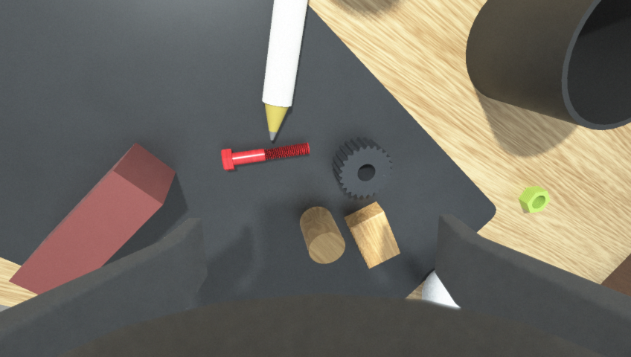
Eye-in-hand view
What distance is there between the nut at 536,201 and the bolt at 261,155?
23.9 centimeters
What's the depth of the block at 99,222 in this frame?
17.4 centimeters
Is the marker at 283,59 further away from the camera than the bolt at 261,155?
Nope
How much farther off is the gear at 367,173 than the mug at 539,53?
6.4 centimeters
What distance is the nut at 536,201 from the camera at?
29.0 centimeters
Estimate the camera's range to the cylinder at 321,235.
21.8 centimeters
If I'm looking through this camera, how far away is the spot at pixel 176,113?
20.2 centimeters
